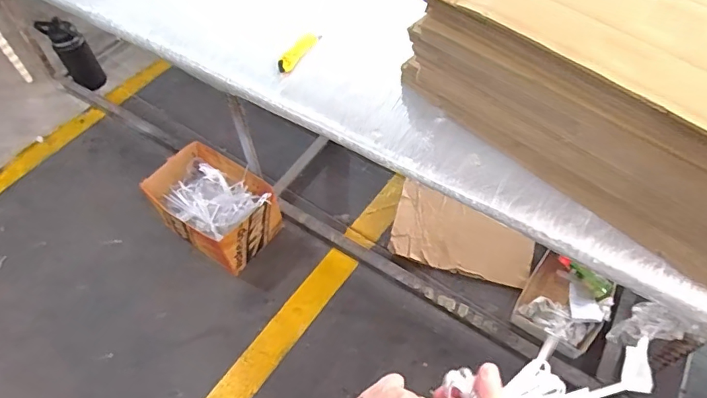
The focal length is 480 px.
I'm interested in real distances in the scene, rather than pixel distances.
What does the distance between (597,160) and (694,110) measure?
0.182 meters

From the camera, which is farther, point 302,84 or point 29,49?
point 29,49

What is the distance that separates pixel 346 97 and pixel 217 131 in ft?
3.230

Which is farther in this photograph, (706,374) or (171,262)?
(171,262)

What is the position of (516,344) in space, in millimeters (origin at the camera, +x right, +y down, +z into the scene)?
(467, 417, 1382)

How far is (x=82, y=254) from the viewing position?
171.4 cm

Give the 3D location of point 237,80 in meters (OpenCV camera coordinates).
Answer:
(-0.261, -0.267, 1.084)

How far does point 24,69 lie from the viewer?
6.831 ft

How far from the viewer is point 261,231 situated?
5.139 ft

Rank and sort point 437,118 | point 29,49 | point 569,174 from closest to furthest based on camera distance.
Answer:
point 569,174, point 437,118, point 29,49

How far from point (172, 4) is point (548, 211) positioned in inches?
49.25

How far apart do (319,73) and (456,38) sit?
1.215ft

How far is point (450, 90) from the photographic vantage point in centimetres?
87.0

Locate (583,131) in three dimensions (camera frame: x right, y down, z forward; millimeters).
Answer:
(337, -98, 705)

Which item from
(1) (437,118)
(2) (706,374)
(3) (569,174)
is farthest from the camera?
(2) (706,374)

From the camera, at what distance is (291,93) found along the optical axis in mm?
1039

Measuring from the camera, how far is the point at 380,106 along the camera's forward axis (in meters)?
0.994

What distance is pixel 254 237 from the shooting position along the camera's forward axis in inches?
61.20

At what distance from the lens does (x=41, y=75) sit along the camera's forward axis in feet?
6.917

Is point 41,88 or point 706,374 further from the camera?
point 41,88

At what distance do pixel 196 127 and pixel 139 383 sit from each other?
2.945 ft

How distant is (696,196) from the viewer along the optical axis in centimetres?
64.4

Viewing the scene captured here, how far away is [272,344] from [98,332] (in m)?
0.549
